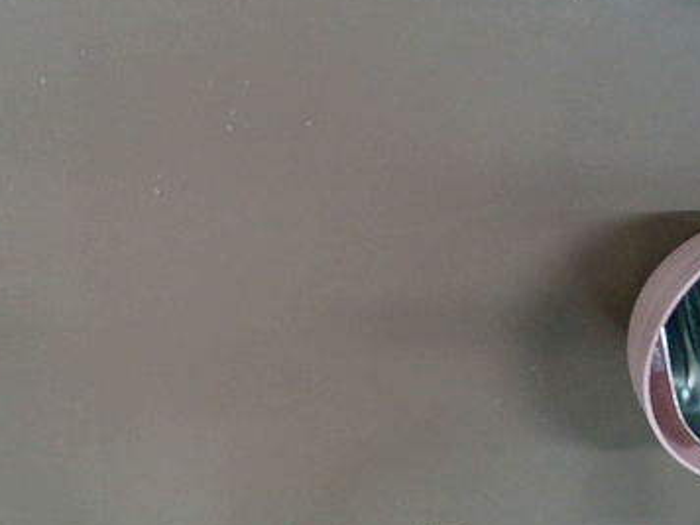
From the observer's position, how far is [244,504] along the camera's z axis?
62.6 centimetres

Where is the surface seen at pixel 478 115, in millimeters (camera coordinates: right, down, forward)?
(87, -102, 543)

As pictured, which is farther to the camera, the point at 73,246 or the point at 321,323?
the point at 321,323

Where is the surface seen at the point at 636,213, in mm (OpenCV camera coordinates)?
(205, -35, 580)

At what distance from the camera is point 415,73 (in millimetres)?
528

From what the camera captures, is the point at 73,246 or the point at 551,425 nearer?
the point at 73,246

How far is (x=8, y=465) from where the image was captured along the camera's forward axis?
0.590m

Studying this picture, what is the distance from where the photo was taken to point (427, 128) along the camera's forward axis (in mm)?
541

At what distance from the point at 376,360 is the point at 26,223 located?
11.12 inches

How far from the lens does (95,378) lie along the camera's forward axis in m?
0.574

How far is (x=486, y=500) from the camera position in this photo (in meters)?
0.649

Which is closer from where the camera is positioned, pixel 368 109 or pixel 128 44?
pixel 128 44

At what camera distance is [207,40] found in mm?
504

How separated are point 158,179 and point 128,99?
5.9cm

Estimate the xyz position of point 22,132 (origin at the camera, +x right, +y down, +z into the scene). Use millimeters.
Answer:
(-228, -91, 507)

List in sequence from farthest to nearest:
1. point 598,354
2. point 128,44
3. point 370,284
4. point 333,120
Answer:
point 598,354, point 370,284, point 333,120, point 128,44

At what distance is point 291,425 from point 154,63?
0.296 metres

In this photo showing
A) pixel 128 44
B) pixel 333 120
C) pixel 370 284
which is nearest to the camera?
pixel 128 44

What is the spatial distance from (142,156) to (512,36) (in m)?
0.265

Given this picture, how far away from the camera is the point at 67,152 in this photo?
516mm

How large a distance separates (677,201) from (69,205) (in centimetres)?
43.9

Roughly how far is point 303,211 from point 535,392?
237mm

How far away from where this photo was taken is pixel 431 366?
60.3 centimetres
